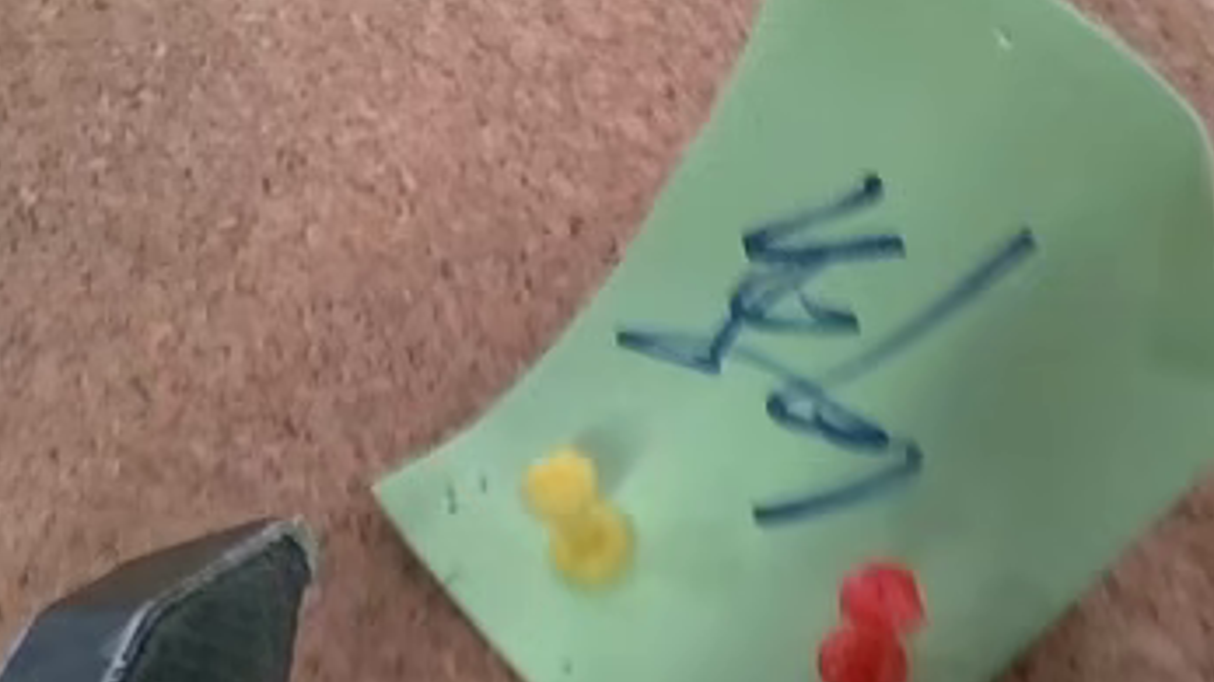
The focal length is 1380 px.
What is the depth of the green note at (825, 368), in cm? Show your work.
Actual size ~ 5.8 cm
Edge pixels: (654, 197), (1065, 608)
Size in pixels = sqrt((1065 - 654)**2 + (608 - 197)**2) = 581 px
Distance = focal length * actual size / size in pixels = 1380 * 5.8 / 581 = 13.8 cm
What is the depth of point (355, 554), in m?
0.130
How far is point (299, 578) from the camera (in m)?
0.097
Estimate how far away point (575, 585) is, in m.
0.124
